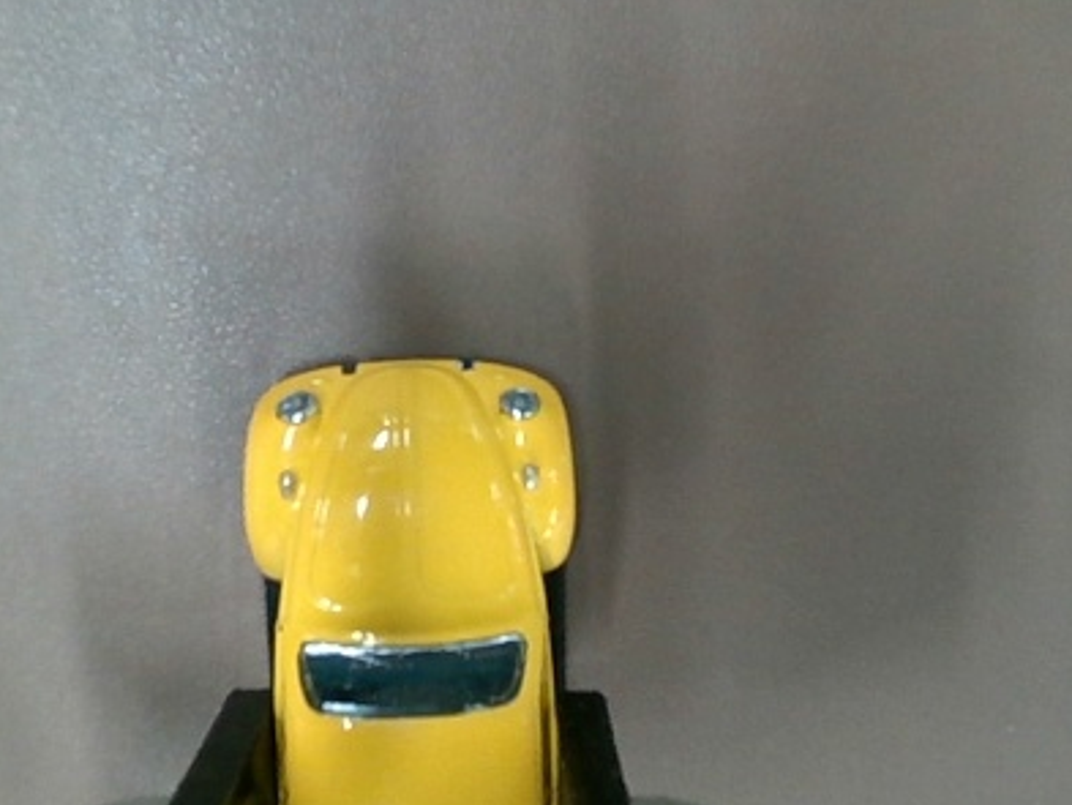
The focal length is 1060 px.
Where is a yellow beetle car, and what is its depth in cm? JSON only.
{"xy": [407, 498], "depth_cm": 13.8}
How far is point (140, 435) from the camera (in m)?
0.163
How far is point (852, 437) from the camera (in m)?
0.171
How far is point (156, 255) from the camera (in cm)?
15.9
